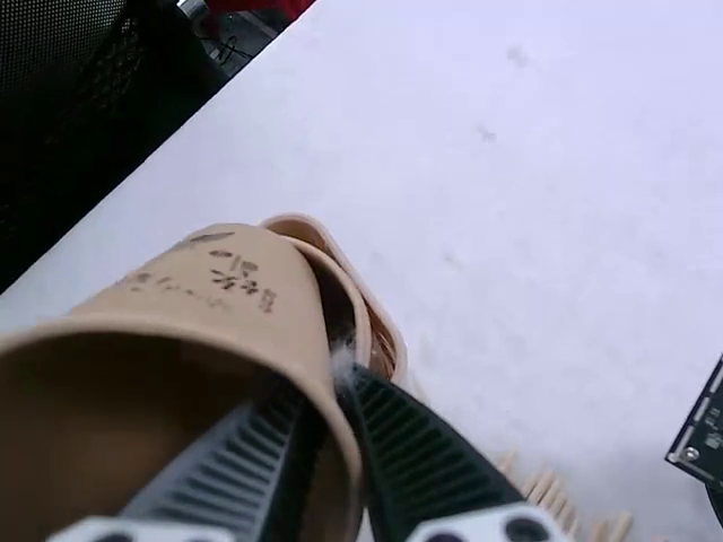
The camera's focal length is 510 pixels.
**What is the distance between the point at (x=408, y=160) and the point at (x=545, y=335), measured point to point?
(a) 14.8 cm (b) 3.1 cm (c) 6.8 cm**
a

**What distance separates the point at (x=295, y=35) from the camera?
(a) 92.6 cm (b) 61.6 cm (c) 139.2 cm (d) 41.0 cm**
d

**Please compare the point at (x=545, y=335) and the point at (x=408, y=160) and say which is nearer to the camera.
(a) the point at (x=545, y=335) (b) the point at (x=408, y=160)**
a

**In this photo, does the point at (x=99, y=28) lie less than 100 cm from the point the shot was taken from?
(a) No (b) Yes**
b

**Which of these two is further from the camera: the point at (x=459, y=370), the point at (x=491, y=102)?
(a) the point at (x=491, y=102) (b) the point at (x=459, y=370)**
a

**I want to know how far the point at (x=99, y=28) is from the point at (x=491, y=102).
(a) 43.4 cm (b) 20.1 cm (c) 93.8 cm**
a

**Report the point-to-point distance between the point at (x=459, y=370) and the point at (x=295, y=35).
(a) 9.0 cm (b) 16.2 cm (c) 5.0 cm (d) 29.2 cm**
d

